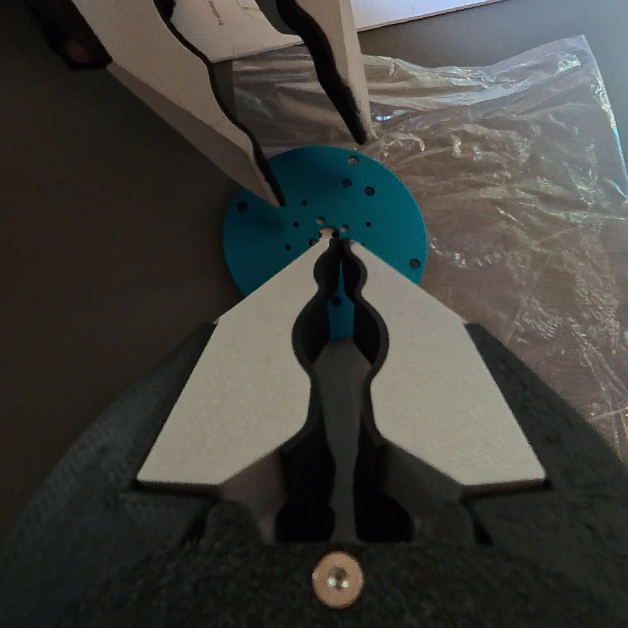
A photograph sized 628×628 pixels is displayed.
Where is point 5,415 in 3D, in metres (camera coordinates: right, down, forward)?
(-0.098, 0.032, 0.147)

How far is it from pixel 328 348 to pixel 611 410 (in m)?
0.114

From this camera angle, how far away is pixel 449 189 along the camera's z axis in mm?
180

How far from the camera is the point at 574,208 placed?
0.594 ft

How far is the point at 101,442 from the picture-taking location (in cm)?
7.4

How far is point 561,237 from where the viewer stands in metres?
0.178

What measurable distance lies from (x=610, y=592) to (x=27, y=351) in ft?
0.550

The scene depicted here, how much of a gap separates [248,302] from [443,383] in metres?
0.050

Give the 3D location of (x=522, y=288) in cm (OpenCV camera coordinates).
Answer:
(8.8, -1.1, 17.1)

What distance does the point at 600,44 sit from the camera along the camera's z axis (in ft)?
0.690

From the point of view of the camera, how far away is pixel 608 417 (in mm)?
159

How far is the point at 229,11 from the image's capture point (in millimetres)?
194

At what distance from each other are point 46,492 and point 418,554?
0.180ft

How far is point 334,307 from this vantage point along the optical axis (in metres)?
0.159

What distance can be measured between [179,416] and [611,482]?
0.070 m

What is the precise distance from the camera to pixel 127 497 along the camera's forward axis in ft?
0.218

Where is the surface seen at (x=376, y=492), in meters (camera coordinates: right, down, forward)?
(0.022, 0.060, 0.148)

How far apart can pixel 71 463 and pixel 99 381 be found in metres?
0.085
